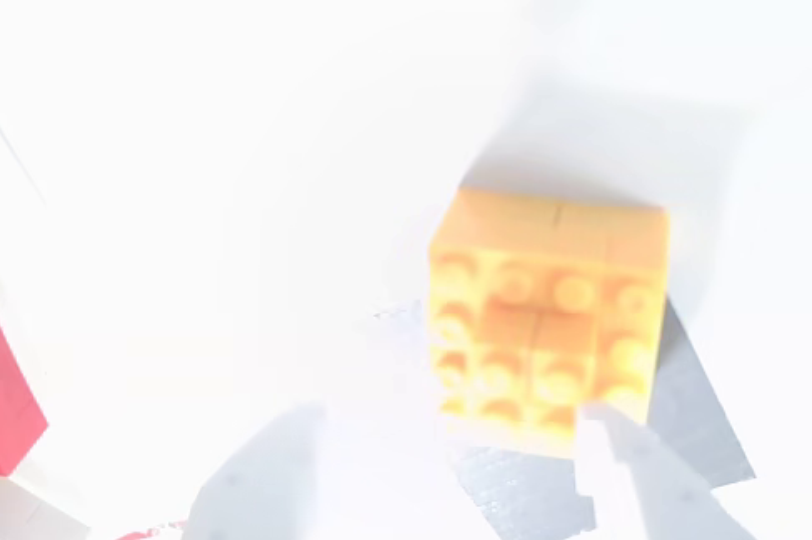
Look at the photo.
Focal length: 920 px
Query: Jaw opening for the orange brick at (549, 320)? In centimetres, please.
Result: roughly 3.2 cm
